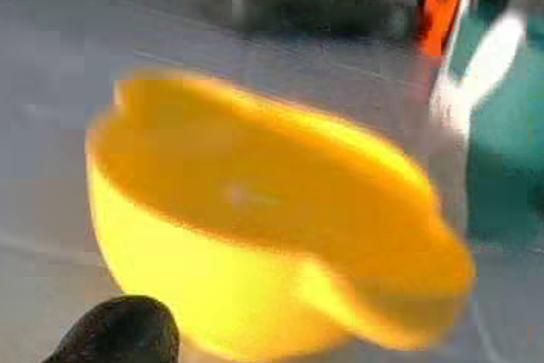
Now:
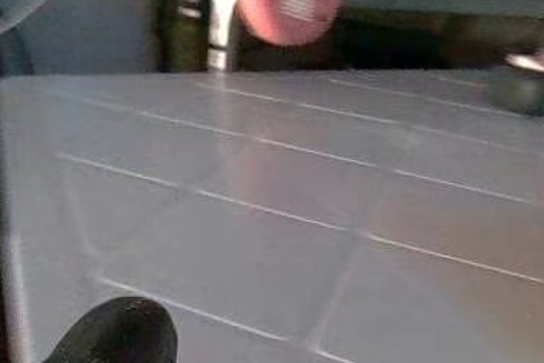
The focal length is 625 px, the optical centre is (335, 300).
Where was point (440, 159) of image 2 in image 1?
[100, 91]
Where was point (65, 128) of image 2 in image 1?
out of view
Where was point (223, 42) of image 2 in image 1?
out of view
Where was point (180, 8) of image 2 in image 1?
out of view
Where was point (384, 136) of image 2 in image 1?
[33, 56]
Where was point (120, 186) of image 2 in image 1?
out of view
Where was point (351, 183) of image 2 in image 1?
out of view
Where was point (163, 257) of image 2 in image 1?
out of view
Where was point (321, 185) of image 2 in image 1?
out of view
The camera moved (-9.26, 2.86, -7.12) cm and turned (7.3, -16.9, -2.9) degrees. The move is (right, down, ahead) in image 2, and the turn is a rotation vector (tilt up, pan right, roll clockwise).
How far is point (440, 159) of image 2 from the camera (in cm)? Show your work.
Same point in image 1: (100, 91)
Lens distortion: small
Without the rotation = (100, 91) rotated by (-7.3, 16.9, 2.9) degrees = (307, 180)
Shift in x = 307 - 440 = -133 px
Pixels from centre = 307 - 335 = -28 px
Depth = (focal length * move right - pixels from centre * move ahead) / shift = (625 * (-9.26) - (-28) * (-7.12)) / (-133) = (-5787.5 - 199.36) / (-133) = -5986.86 / (-133) = 45.0 cm
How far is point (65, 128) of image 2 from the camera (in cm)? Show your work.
Same point in image 1: out of view, so can't triangulate
Depth ~ 43.4 cm
